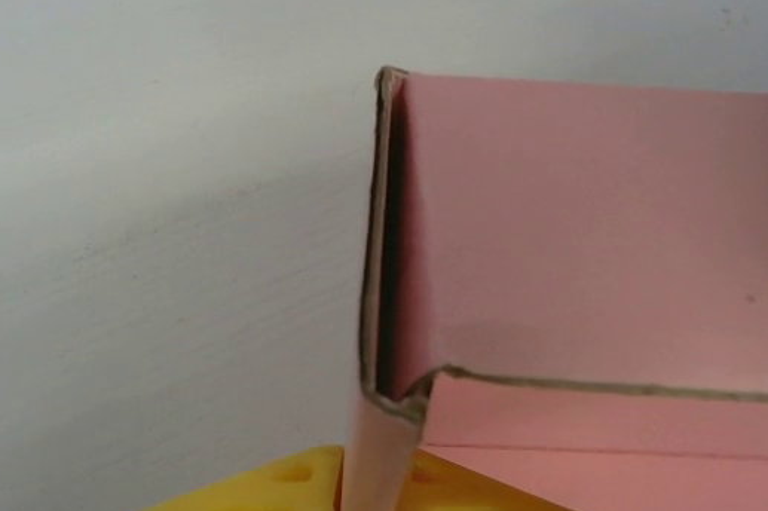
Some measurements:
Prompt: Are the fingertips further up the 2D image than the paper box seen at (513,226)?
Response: No.

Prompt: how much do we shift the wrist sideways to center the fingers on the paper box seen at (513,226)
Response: Estimate: 1.9 cm right.

